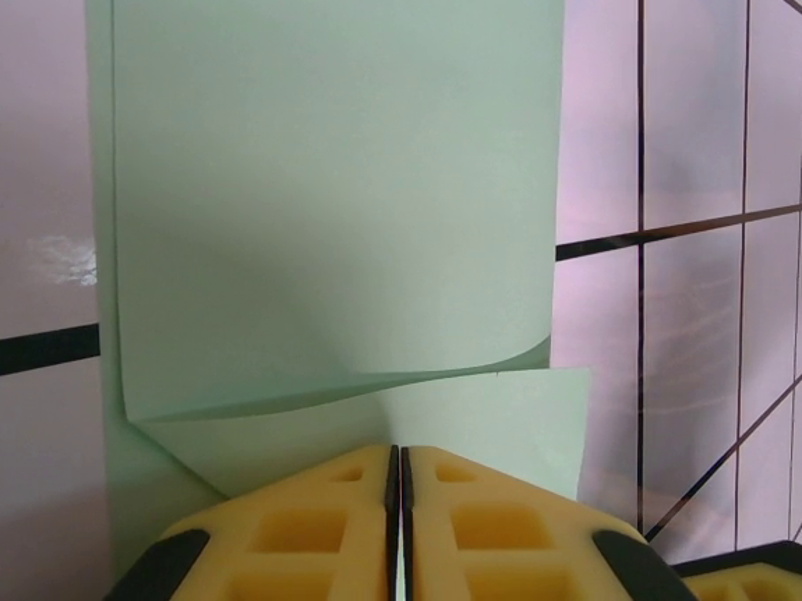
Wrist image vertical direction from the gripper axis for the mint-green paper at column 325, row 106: up
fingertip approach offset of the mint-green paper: 2 cm
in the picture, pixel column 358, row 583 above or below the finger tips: below
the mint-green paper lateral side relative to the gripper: left
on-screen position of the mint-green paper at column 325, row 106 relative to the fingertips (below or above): above
